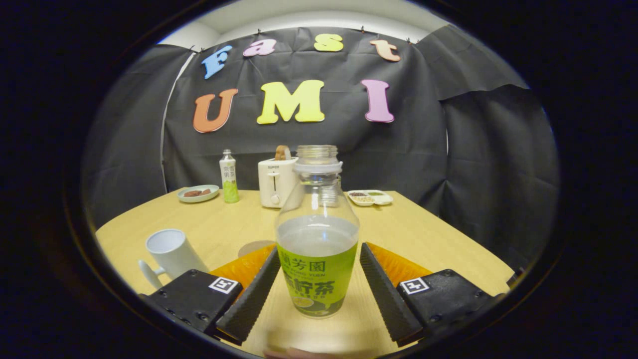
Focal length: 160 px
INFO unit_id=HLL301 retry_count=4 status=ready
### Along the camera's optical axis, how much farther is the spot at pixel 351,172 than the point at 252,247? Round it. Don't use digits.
fifty centimetres

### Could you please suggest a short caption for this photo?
Robot gripper at a breakfast table

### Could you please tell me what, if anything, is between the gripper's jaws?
A clear, open bottle with a green label is between the jaws.

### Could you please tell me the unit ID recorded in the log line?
The unit ID recorded in the log line is HLL301.

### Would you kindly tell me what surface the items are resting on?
A light wooden table

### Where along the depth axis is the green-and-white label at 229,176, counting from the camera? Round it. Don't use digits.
fifty-two centimetres

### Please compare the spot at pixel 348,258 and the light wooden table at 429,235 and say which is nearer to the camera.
the spot at pixel 348,258

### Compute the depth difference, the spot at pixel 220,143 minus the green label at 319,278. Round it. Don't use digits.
sixty-one centimetres

